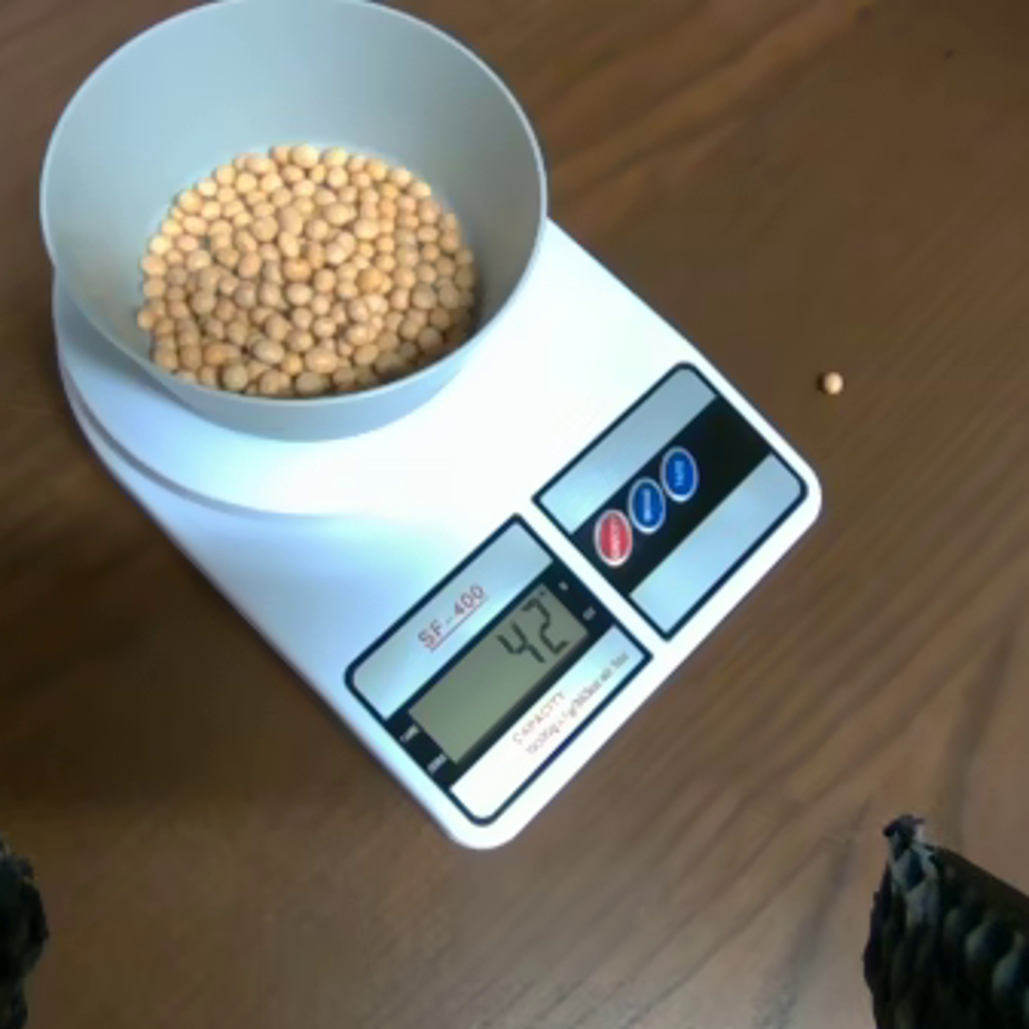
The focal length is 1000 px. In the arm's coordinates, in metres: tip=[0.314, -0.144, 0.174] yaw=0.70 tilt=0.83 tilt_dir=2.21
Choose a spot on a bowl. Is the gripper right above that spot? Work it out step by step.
Bowl: pixel (279, 74)
Going straight down, the gripper lands at: (411, 921)
Gap right in the image ~ -0.046 m
Gap up in the image ~ 0.219 m
Image right, in the arm's axes = (cos(yaw), sin(yaw)) = (cos(0.70), sin(0.70)) = (0.765, 0.644)
Image up, in the arm's axes = (-sin(yaw), cos(yaw)) = (-0.644, 0.765)
Move = gap right * image right + gap up * image up = -0.046 * (0.765, 0.644) + 0.219 * (-0.644, 0.765) = (-0.176, 0.138) m
Target = tip + move = (0.314, -0.144) + (-0.176, 0.138) = (0.138, -0.006) m
Distance to move = sqrt((-0.176)**2 + 0.138**2) = 0.224 m
Lined up (within 0.02 m)? 0.224 >= 0.02, so no
